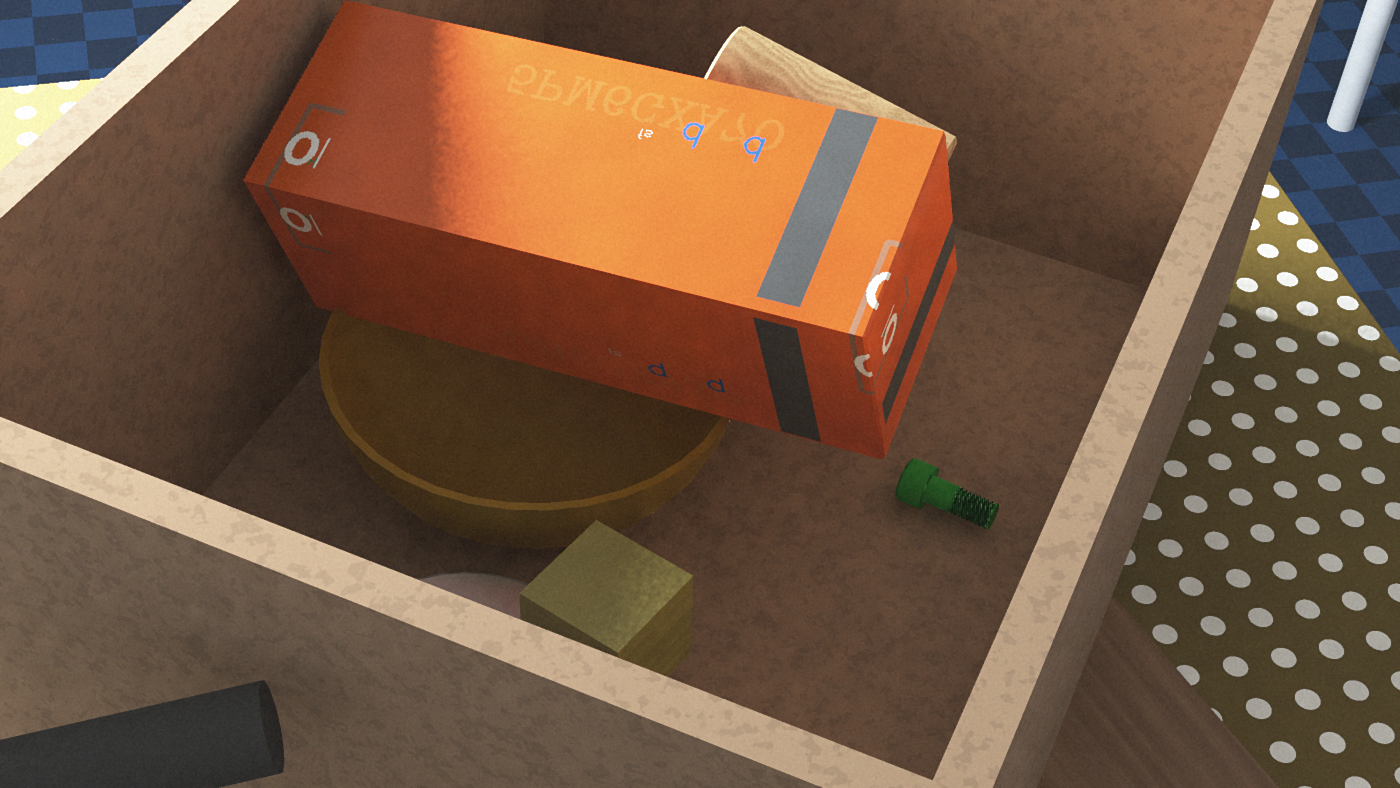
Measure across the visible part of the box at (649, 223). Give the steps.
Actual span ≈ 21.2 cm
Edge pixels: (275, 123), (943, 303)
Apparent span = √((943 - 275)² + (303 - 123)²) = 692 px
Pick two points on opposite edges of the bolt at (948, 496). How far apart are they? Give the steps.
Actual span ≈ 3.4 cm
Edge pixels: (901, 476), (994, 517)
Apparent span = √((994 - 901)² + (517 - 476)²) = 102 px
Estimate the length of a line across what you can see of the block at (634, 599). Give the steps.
Actual span ≈ 4.5 cm
Edge pixels: (548, 566), (691, 622)
Apparent span = √((691 - 548)² + (622 - 566)²) = 154 px
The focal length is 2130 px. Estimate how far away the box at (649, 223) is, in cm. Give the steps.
Depth = focal length · actual span / apparent span = 2130 · 21.2 / 692 = 65.3 cm
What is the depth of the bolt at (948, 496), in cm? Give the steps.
Depth = focal length · actual span / apparent span = 2130 · 3.4 / 102 = 71.0 cm
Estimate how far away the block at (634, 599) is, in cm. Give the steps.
Depth = focal length · actual span / apparent span = 2130 · 4.5 / 154 = 62.2 cm
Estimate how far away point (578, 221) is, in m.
0.62
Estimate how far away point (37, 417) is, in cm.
59.8
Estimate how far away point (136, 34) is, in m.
2.18
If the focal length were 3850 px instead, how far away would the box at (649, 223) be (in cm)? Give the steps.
Depth = focal length · actual span / apparent span = 3850 · 21.2 / 692 = 117.9 cm
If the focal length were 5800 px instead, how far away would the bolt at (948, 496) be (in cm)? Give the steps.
Depth = focal length · actual span / apparent span = 5800 · 3.4 / 102 = 193.3 cm
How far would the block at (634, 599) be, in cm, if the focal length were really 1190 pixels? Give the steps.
Depth = focal length · actual span / apparent span = 1190 · 4.5 / 154 = 34.8 cm
